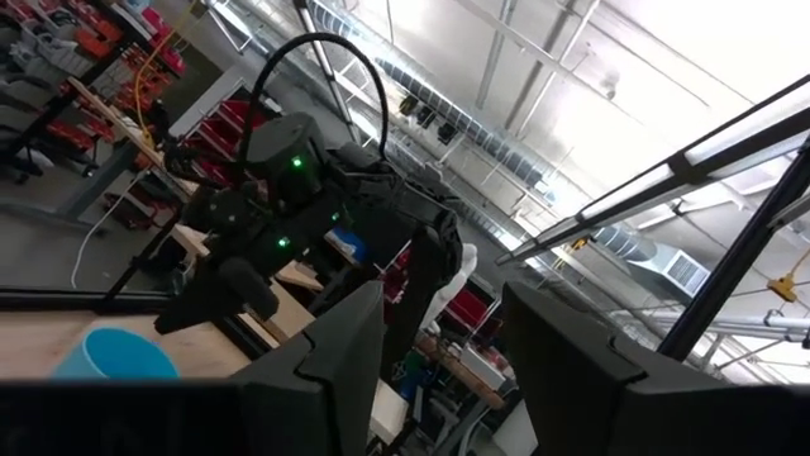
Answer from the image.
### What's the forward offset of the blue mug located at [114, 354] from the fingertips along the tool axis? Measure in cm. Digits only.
20.7

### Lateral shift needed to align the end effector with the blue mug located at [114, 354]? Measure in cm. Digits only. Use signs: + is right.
-27.4

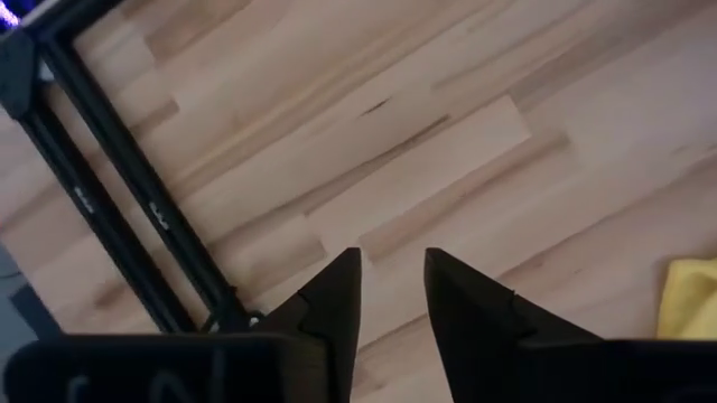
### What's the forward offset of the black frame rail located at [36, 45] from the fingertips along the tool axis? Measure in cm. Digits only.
24.9

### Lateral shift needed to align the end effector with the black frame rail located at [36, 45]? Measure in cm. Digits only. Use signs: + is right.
-29.7

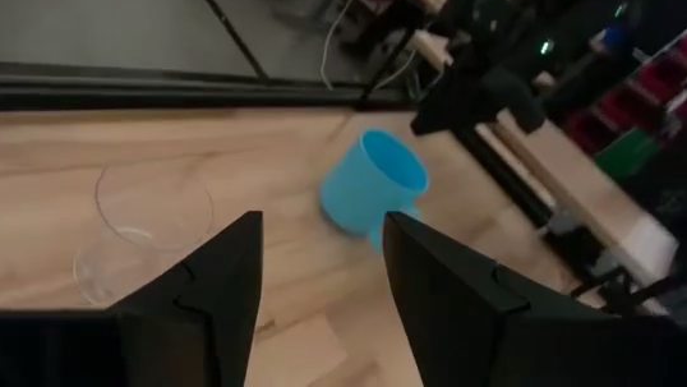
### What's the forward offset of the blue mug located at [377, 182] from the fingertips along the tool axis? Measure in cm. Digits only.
26.8

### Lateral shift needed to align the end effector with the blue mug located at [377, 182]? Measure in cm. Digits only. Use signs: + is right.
7.4

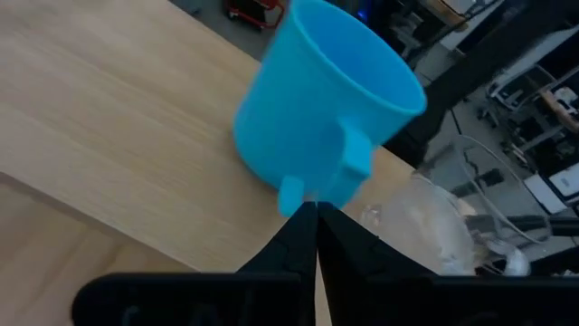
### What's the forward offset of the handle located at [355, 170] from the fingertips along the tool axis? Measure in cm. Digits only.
1.1

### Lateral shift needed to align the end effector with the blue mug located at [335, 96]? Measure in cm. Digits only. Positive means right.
0.9

